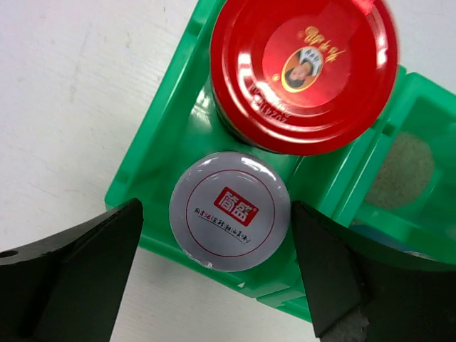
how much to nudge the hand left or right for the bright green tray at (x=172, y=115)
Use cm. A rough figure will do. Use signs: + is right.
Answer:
-3
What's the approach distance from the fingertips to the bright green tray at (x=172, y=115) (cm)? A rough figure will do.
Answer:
5
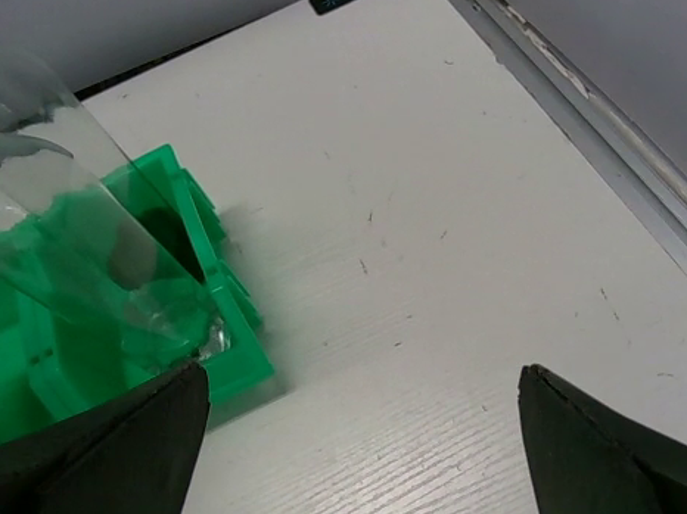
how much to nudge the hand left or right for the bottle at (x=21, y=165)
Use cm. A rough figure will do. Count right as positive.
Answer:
-16
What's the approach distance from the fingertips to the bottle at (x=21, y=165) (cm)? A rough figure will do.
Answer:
13
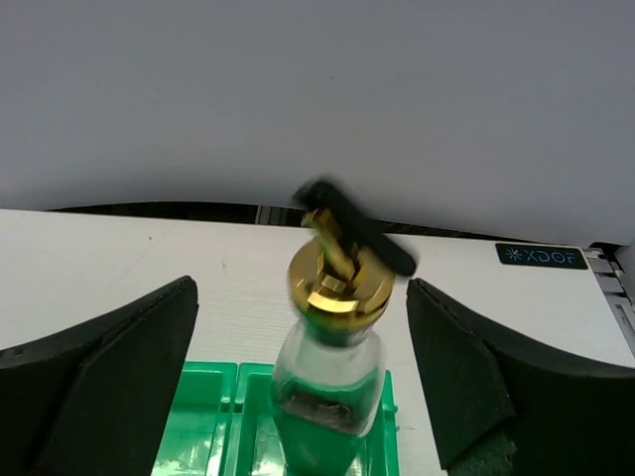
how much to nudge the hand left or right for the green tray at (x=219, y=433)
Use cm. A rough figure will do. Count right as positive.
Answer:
-6
